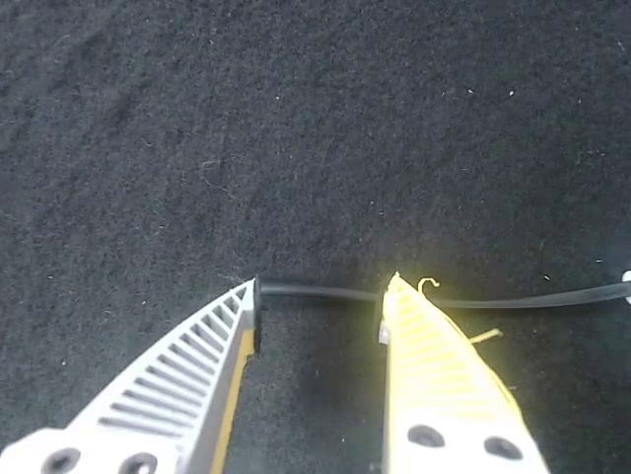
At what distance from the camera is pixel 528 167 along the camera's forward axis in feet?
0.537

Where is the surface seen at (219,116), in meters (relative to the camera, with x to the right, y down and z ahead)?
(-0.032, -0.044, 0.172)

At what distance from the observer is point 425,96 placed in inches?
6.73

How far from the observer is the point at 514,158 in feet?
0.540

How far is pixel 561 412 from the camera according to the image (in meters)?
0.146

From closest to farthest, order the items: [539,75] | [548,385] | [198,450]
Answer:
[198,450] → [548,385] → [539,75]

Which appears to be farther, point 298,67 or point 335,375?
point 298,67

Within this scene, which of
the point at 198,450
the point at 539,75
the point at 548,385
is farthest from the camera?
the point at 539,75

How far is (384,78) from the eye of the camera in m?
0.173

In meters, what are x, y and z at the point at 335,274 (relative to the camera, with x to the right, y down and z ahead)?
(0.011, 0.016, 0.159)

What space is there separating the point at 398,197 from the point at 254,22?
9.1cm

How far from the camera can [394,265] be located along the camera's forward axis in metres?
0.158

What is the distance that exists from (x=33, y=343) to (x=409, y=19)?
0.185 m

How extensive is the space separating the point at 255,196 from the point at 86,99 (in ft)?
0.256

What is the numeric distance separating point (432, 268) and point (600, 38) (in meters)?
0.114

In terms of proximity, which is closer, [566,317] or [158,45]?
[566,317]

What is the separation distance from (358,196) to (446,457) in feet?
0.340

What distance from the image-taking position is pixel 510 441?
7.5 cm

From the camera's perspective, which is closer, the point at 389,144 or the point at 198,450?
the point at 198,450

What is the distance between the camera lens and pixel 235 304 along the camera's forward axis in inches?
4.42

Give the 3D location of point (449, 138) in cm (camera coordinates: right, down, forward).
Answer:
(5.4, -3.4, 16.7)

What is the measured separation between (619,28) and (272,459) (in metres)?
0.206

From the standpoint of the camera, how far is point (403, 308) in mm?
107
